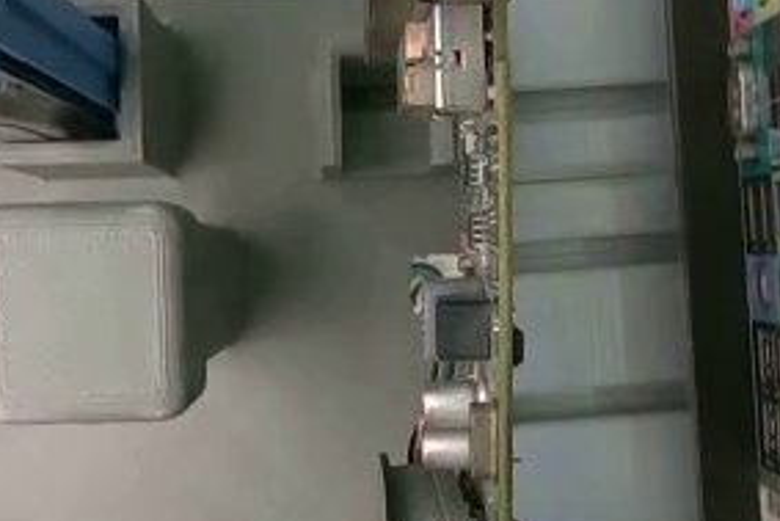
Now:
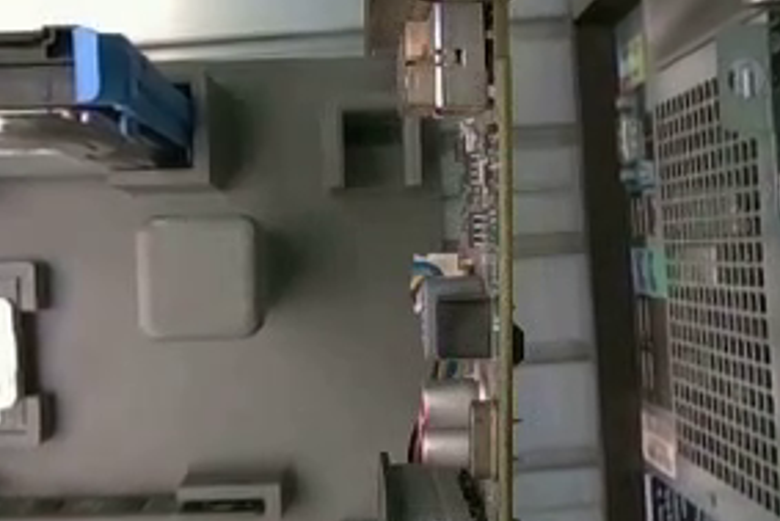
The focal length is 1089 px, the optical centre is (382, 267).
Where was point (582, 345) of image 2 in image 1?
[675, 390]
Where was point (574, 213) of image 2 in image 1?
[665, 206]
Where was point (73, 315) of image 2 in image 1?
out of view
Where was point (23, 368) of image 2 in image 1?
out of view
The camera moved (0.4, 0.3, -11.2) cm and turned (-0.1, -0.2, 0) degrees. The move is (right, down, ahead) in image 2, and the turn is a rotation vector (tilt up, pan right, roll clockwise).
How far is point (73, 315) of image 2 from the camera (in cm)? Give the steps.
Same point in image 1: out of view, so can't triangulate
Depth ≈ 39.2 cm
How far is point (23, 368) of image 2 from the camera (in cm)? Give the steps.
Same point in image 1: out of view, so can't triangulate
Depth ≈ 38.3 cm
